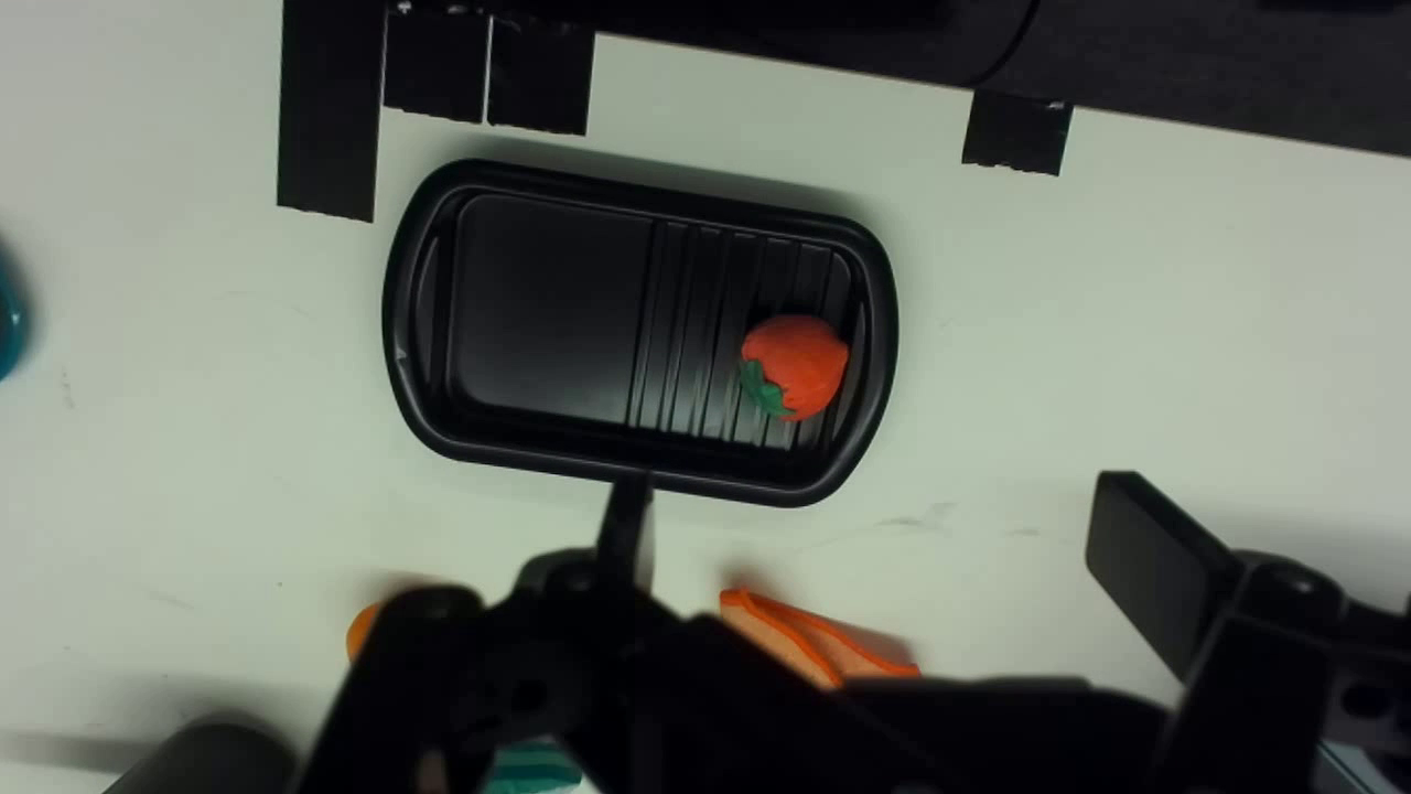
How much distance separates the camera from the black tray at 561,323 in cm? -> Approximately 43.4 centimeters.
